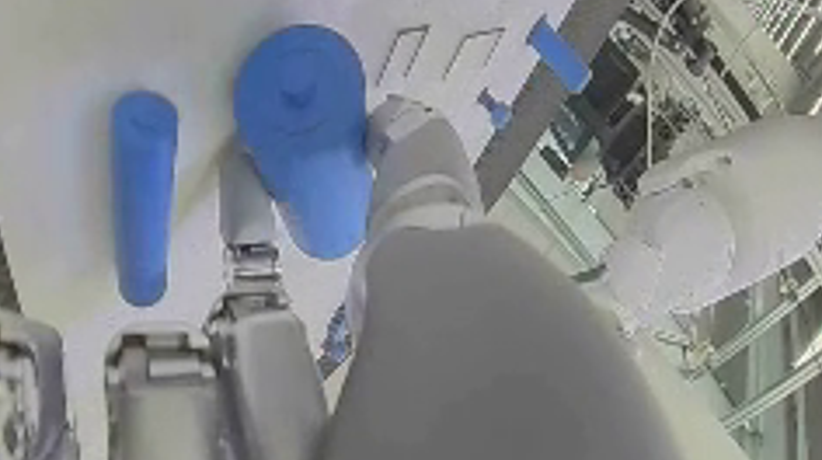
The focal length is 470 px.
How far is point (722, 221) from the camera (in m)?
0.328
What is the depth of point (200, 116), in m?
0.115
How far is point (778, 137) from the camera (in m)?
0.316
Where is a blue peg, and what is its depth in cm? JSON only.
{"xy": [148, 189], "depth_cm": 9.3}
